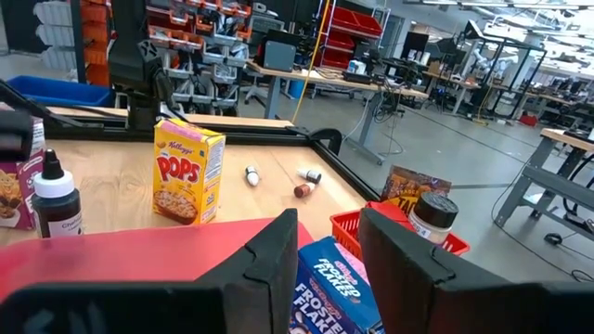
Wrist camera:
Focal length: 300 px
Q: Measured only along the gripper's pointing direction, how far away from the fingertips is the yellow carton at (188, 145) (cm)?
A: around 23.5 centimeters
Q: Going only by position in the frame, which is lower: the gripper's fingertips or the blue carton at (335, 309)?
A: the blue carton at (335, 309)
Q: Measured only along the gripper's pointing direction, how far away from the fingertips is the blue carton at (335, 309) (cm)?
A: around 4.0 centimeters
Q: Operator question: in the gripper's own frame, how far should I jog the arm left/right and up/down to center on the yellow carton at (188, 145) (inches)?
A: left: 5.4 inches, down: 1.6 inches
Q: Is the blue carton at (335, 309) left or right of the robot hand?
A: right
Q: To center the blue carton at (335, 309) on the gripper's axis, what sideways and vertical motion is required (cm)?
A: right: 1.1 centimeters, down: 8.3 centimeters
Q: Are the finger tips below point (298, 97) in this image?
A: yes
